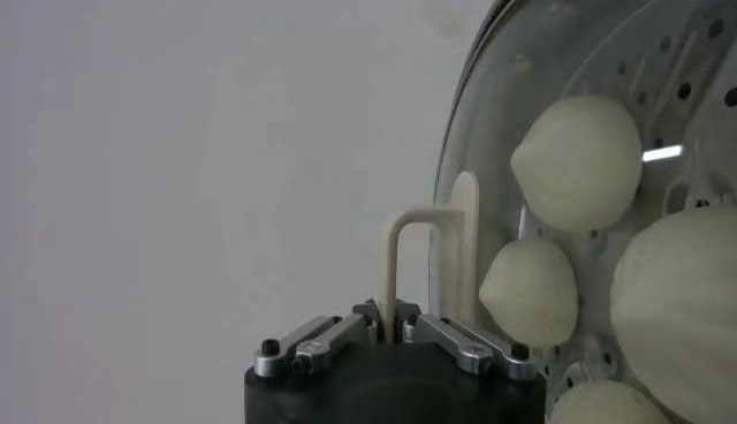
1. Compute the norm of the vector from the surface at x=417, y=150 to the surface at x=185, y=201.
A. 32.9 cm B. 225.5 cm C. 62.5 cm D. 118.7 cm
A
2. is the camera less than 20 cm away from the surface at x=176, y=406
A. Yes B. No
B
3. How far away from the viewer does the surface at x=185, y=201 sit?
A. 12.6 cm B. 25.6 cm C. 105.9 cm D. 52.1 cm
D
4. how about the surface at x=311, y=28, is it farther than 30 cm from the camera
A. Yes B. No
A
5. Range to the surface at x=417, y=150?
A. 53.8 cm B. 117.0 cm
A
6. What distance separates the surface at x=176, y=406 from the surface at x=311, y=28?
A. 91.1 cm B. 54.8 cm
B
